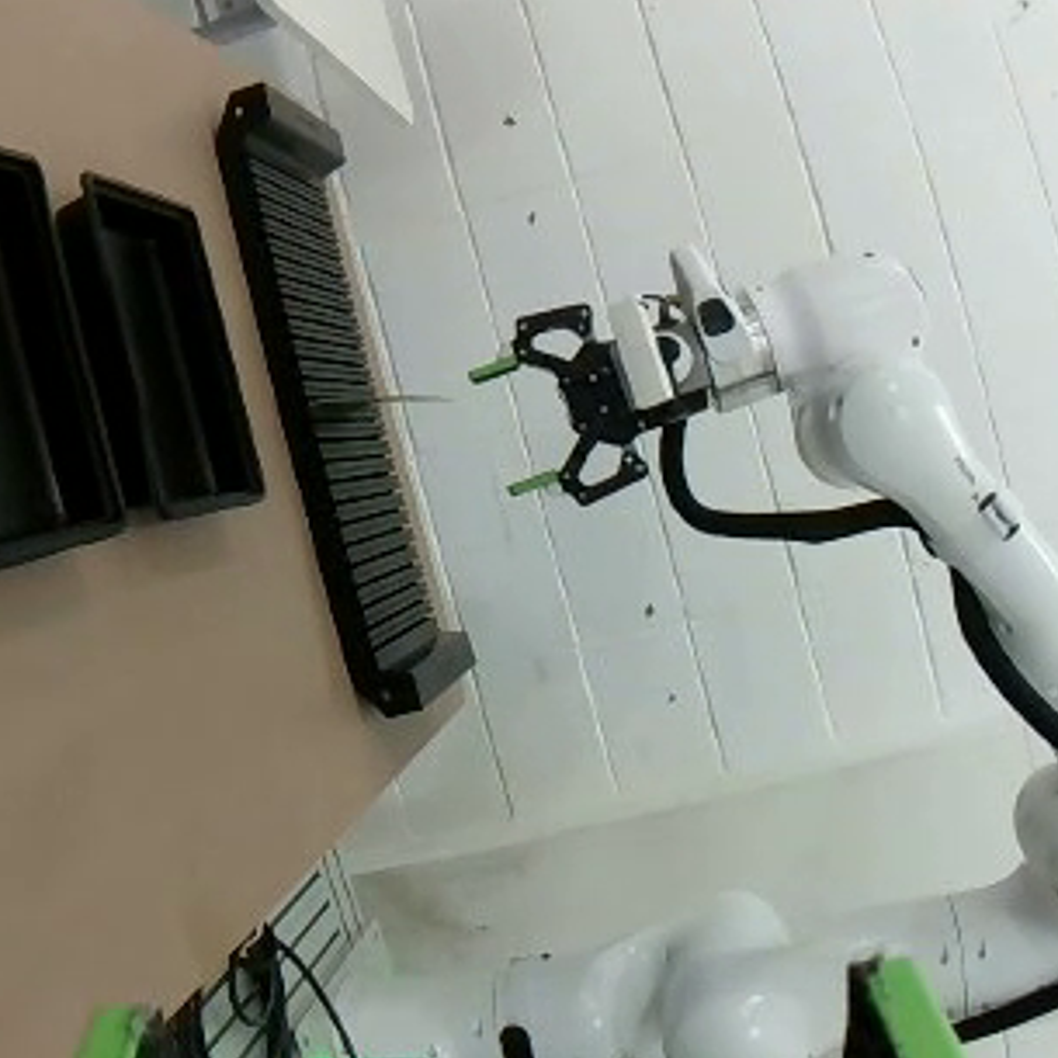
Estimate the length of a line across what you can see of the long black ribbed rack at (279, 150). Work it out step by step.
True span ≈ 47.5 cm
Opposite edges: (261, 89), (420, 707)
Span in pixels = √((420 − 261)² + (707 − 89)²) = 638 px
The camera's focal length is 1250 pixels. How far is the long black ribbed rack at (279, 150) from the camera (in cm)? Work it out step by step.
Distance from the camera = focal length × true span / span in pixels = 1250 × 47.5 / 638 = 93.1 cm
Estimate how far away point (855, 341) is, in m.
0.892
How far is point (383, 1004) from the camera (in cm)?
103.0
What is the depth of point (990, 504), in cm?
86.9
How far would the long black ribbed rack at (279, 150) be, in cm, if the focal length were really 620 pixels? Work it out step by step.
Distance from the camera = focal length × true span / span in pixels = 620 × 47.5 / 638 = 46.2 cm
